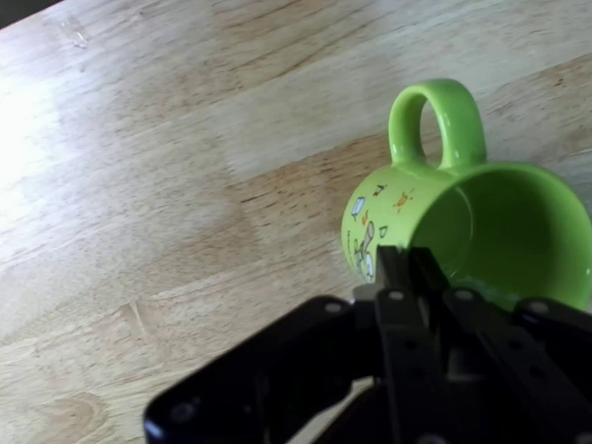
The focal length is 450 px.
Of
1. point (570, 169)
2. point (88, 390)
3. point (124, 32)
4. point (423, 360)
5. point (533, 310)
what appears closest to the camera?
point (423, 360)

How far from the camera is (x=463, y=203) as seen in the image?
0.24 m

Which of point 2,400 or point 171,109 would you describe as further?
point 2,400

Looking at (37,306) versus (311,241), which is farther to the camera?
(37,306)

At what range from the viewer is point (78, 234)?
0.31m

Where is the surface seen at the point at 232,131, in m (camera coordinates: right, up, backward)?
(-0.039, 0.056, -0.283)

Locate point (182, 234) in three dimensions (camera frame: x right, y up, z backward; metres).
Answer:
(-0.074, -0.008, -0.302)

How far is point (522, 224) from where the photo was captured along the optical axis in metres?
0.21

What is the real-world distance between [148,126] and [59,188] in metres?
0.07

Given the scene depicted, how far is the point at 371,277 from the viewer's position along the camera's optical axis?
0.655 ft

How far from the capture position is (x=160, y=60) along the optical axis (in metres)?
0.28

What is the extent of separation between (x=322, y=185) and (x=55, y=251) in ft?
0.62

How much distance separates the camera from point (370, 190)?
8.88 inches

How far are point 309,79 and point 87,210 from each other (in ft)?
0.55

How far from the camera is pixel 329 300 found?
122 mm

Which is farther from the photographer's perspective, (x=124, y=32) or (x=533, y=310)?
(x=124, y=32)

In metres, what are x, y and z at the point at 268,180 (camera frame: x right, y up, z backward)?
(-0.017, 0.026, -0.286)

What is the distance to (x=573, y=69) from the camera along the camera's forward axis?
0.25 metres

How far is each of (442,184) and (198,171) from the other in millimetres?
171

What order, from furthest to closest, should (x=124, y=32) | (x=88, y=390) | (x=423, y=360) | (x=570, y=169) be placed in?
(x=88, y=390)
(x=124, y=32)
(x=570, y=169)
(x=423, y=360)

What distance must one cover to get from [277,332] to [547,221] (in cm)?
14.7

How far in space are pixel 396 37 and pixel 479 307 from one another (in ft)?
0.62

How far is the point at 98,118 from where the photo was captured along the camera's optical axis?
294mm
